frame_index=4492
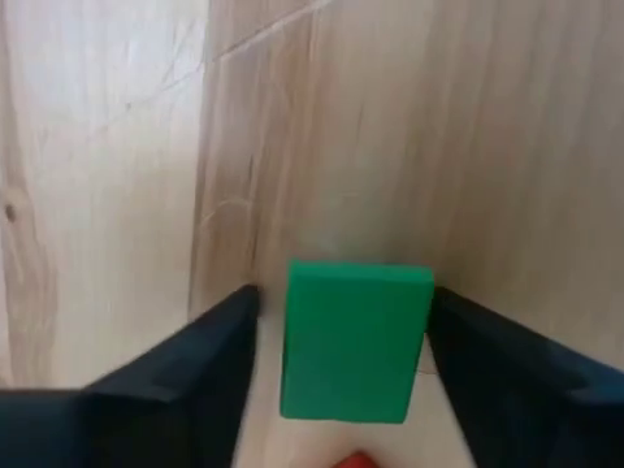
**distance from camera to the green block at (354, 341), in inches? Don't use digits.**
three inches

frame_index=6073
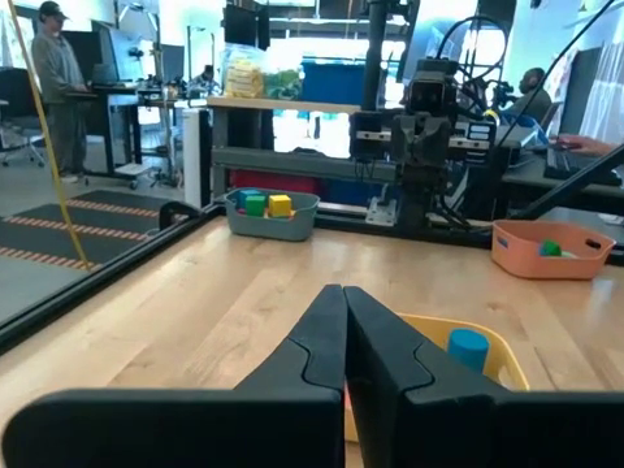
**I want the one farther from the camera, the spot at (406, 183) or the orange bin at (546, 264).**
the spot at (406, 183)

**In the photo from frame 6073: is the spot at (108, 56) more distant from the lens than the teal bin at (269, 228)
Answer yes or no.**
yes

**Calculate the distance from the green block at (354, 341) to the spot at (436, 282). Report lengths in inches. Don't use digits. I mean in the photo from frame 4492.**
one inch

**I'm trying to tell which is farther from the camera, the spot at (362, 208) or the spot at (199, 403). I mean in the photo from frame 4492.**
the spot at (362, 208)

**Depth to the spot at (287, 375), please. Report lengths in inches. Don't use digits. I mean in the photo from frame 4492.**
four inches

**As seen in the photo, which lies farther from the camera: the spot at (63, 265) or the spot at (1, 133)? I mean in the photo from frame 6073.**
the spot at (1, 133)

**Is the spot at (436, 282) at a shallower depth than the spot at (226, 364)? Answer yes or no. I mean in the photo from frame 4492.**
no

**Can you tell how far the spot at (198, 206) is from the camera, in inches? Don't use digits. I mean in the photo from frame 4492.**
four inches

